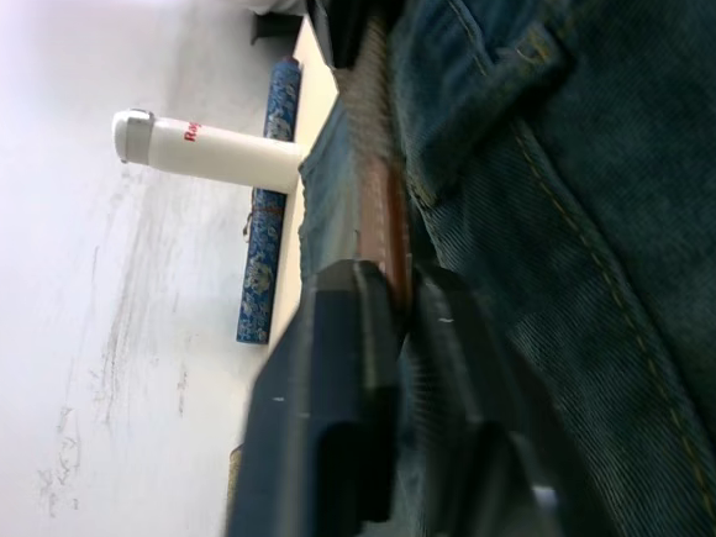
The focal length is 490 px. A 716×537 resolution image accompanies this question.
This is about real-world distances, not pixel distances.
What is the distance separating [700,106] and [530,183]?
0.043 meters

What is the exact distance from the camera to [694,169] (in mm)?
89

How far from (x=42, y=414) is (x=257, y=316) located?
0.276 meters

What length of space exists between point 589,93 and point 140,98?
85.5 centimetres

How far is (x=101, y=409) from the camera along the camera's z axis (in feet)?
1.895

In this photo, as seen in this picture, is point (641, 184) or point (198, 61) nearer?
point (641, 184)

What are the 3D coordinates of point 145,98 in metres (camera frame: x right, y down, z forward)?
(-0.364, -0.290, 0.814)

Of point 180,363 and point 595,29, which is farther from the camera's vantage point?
point 180,363

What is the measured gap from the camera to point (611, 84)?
0.107 meters

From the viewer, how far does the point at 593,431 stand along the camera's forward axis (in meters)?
0.101

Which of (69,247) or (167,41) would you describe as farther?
(167,41)

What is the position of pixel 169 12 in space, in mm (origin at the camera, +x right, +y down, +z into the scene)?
(-366, -496, 927)

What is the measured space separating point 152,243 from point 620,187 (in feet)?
2.282

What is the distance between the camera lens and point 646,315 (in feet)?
0.307

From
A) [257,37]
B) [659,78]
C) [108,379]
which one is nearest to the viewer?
[659,78]

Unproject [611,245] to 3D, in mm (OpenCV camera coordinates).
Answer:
(53, -5, 103)

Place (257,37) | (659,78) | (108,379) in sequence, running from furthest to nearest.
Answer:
(257,37) → (108,379) → (659,78)

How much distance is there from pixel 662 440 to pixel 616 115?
6.7cm

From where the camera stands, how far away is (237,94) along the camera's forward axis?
876mm

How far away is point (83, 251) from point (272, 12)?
553mm

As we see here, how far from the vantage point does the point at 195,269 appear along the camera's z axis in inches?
27.54

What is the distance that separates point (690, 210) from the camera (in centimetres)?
8.9

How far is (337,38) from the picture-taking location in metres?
0.131
